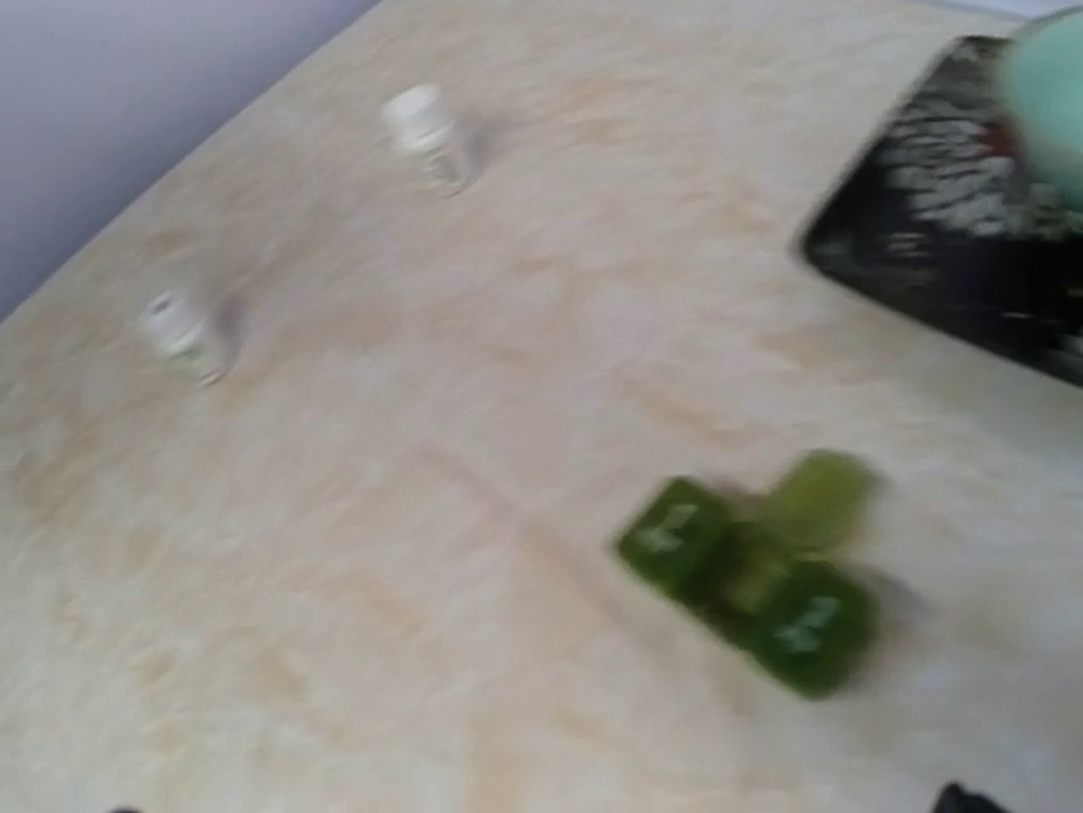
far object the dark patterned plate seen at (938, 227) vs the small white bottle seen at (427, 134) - The small white bottle.
